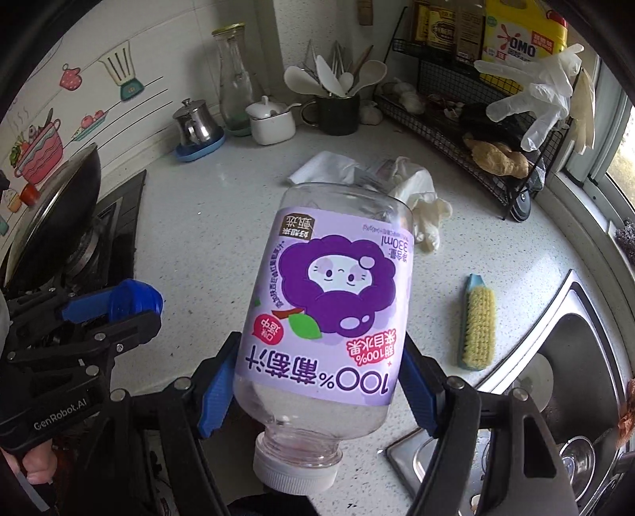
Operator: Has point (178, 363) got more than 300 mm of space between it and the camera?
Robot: no
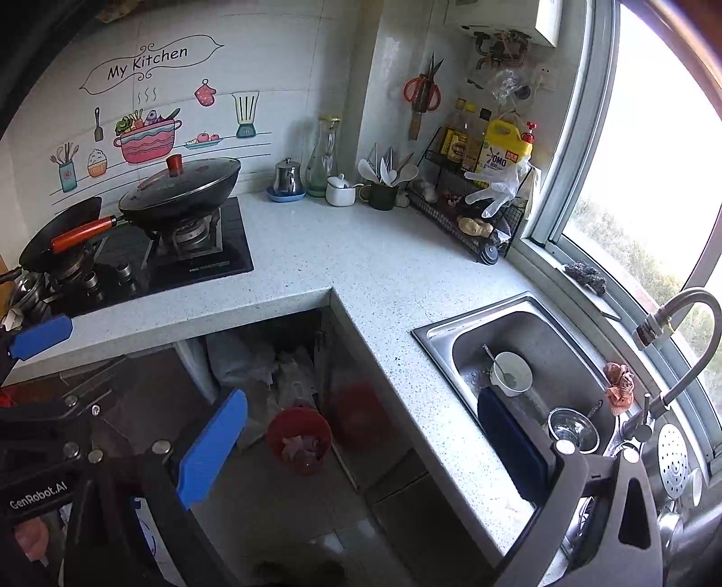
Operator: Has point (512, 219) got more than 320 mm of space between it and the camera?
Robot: yes
